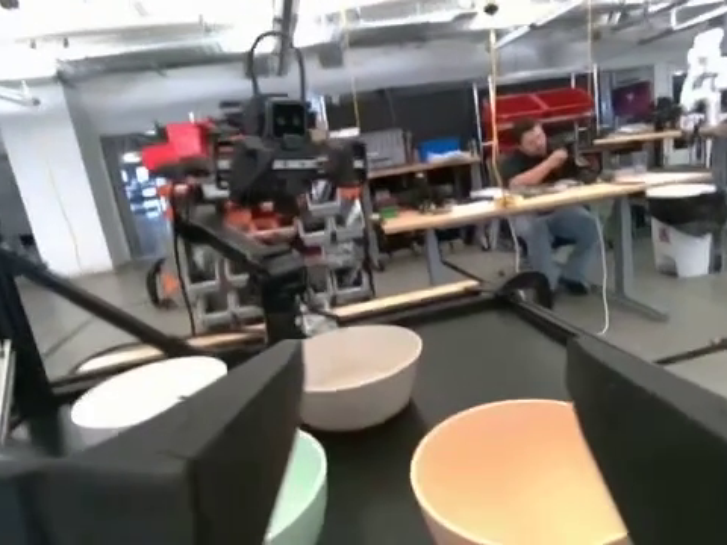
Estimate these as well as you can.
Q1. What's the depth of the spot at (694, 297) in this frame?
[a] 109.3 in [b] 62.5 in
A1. [a] 109.3 in

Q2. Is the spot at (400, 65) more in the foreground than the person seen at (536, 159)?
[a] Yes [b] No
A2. [b] No

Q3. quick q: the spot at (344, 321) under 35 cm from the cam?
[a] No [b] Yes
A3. [a] No

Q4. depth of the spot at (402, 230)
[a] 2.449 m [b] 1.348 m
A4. [a] 2.449 m

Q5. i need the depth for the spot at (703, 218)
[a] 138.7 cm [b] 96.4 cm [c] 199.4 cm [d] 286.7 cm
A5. [d] 286.7 cm

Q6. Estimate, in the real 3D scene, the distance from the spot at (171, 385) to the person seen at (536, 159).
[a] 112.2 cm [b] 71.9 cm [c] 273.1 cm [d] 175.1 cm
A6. [c] 273.1 cm

